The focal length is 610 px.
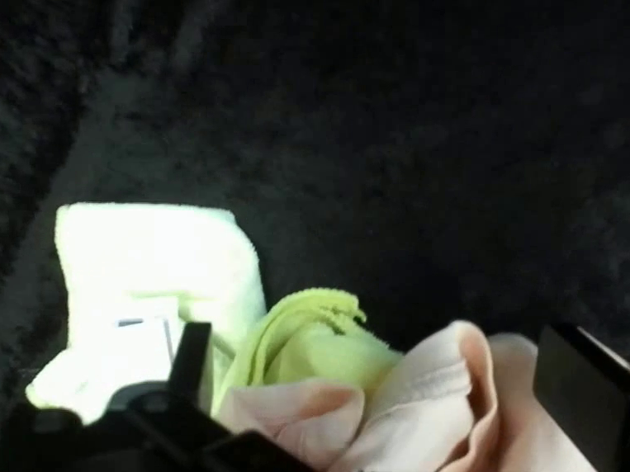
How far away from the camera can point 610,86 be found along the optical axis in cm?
27.6

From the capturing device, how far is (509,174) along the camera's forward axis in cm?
28.3

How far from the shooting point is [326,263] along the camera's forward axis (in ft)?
0.957

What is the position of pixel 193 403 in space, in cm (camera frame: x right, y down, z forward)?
(-2.5, 3.4, 12.0)

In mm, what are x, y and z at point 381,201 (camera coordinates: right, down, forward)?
(30, -16, 286)

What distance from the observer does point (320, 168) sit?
11.21 inches

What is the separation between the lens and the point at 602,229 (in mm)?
286

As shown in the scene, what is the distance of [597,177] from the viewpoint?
0.282 metres

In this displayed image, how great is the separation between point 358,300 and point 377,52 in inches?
4.50

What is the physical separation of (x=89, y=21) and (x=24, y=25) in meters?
0.032

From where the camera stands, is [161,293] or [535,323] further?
[535,323]

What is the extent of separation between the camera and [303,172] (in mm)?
285

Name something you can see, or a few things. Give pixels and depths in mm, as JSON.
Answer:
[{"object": "pale towel", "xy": [157, 247], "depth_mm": 270}]

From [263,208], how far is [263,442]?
20.0cm

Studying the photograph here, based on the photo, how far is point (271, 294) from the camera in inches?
11.63

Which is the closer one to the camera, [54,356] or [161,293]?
[161,293]
